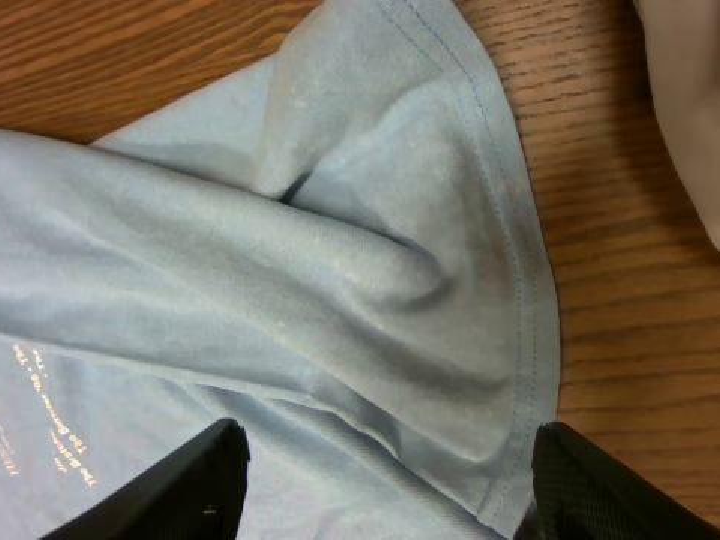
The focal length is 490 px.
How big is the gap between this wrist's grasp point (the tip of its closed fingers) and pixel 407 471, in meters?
0.125

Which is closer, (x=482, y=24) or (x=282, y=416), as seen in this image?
(x=482, y=24)

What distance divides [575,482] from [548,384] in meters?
0.111

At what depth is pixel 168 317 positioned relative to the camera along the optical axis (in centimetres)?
23.0

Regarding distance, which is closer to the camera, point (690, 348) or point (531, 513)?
point (690, 348)

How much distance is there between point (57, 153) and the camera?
220 mm

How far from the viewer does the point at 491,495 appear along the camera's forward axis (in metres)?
0.196

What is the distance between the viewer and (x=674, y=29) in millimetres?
97

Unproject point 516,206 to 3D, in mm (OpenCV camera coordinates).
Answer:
(55, -22, 167)

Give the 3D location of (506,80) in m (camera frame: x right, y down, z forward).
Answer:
(0.049, -0.064, 0.160)

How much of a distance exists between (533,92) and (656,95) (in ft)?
0.178

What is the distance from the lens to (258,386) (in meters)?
0.217

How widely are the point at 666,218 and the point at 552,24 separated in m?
0.073

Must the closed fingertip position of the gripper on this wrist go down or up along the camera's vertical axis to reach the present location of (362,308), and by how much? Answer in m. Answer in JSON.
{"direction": "up", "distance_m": 0.020}

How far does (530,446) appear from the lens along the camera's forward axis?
18.5cm

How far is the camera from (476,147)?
0.163 metres

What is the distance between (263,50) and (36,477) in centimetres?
27.5

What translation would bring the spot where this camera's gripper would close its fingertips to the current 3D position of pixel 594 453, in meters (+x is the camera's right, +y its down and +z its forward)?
(0.032, -0.005, -0.020)

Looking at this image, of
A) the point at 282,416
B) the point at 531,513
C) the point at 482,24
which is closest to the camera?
the point at 482,24

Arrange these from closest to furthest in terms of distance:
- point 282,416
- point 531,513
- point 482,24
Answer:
point 482,24 → point 531,513 → point 282,416

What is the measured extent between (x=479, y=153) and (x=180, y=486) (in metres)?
0.135

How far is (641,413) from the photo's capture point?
0.560 ft

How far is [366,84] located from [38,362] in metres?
0.232

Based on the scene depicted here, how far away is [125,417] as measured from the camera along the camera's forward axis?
0.257 m

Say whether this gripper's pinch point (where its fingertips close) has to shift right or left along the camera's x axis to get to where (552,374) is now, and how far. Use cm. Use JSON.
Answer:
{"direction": "right", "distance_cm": 6.6}

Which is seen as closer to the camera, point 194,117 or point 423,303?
point 423,303

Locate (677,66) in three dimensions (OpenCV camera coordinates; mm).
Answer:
(69, -44, 100)
